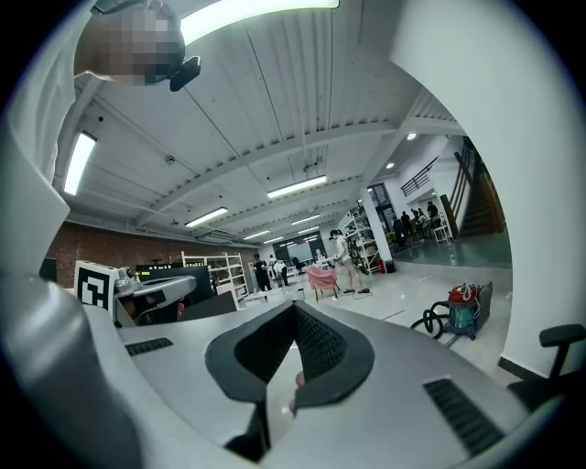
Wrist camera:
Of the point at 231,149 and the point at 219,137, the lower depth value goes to the point at 219,137.
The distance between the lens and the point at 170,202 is 2.07m.
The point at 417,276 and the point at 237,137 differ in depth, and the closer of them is the point at 237,137.
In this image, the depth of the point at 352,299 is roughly 2.61m.
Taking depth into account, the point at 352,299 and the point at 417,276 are 1.60m apart.
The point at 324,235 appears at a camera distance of 5.40m.
